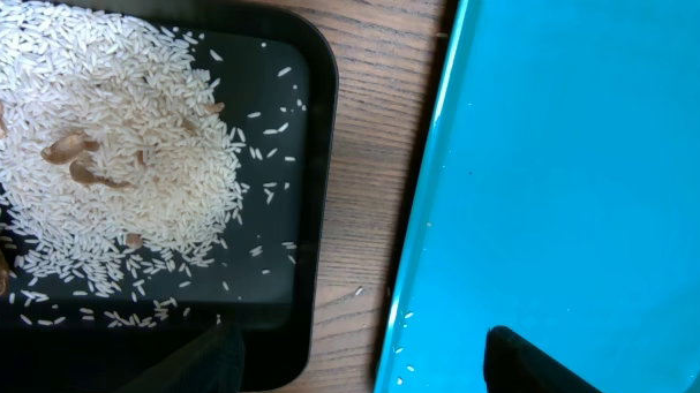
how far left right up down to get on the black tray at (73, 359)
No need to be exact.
Left 0.16 m, down 0.09 m.

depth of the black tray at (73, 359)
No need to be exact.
Approximately 0.20 m.

